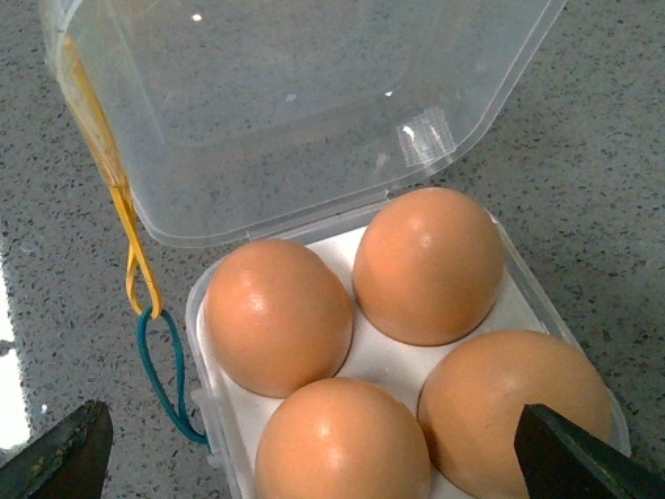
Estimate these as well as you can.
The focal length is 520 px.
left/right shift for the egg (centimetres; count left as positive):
-1.0
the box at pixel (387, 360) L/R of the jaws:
right
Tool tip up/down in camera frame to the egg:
down
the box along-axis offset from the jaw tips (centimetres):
4.4
